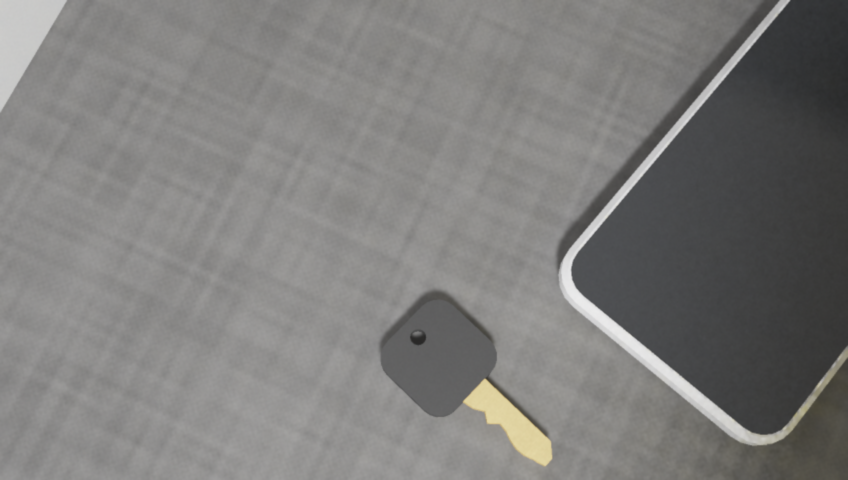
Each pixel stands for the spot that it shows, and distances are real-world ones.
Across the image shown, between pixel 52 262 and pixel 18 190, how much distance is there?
22 millimetres

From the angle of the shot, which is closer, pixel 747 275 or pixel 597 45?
pixel 747 275

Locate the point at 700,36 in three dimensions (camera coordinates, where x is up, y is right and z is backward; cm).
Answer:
(5.5, 7.5, -29.5)

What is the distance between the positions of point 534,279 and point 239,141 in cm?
8.5

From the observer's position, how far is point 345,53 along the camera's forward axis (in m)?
0.292

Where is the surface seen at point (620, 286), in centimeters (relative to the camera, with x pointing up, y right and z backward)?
(-1.1, 4.8, -27.0)

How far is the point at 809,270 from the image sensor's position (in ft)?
0.891

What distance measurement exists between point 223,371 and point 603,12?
139 mm

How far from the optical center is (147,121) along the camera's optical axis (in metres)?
0.286

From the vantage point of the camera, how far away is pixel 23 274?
276 millimetres

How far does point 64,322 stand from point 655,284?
0.147 metres

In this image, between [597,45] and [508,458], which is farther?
[597,45]

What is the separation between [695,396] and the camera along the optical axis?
0.265 m

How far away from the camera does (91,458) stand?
0.870 feet

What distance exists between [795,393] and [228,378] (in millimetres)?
138

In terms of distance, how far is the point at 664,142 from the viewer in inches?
11.02

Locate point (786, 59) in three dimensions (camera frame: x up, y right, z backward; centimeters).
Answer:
(4.7, 9.5, -28.5)

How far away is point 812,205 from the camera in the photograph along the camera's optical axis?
27.6 centimetres

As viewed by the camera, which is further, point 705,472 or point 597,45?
point 597,45

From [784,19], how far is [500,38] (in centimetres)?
7.5

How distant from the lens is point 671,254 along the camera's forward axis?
27.2 cm
